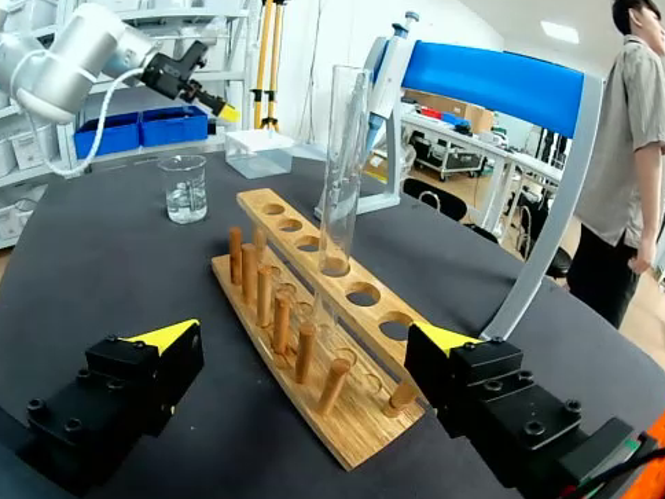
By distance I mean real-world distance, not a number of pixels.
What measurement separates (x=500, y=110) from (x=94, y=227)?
534 mm

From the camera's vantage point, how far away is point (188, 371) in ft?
0.279

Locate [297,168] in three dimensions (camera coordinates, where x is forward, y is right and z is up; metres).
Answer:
(0.599, -0.074, 0.173)

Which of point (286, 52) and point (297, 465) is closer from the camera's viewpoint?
point (297, 465)

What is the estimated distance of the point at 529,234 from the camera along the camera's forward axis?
3.509 ft

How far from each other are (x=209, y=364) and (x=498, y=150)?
1782mm

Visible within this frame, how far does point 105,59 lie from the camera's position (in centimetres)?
23.6

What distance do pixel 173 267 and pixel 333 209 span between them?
0.222 meters

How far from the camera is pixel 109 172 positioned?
1.614 ft

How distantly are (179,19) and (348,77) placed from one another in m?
1.913

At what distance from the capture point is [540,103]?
19.0 centimetres

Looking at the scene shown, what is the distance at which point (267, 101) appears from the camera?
1.822 meters

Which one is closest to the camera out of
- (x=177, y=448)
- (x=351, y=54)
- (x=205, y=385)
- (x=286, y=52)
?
(x=177, y=448)

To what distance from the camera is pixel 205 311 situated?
0.249 metres

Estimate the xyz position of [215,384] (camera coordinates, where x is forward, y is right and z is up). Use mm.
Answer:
(190, -86, -104)

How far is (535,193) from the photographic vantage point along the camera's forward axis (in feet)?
8.813

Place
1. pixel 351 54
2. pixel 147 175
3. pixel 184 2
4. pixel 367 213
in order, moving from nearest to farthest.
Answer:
pixel 367 213
pixel 147 175
pixel 184 2
pixel 351 54

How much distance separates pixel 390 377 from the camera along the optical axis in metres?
0.221

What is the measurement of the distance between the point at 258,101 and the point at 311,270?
5.467ft

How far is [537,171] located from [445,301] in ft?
4.955

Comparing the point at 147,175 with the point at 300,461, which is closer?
the point at 300,461

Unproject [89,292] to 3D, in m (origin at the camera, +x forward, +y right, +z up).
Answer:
(0.228, -0.256, -0.053)
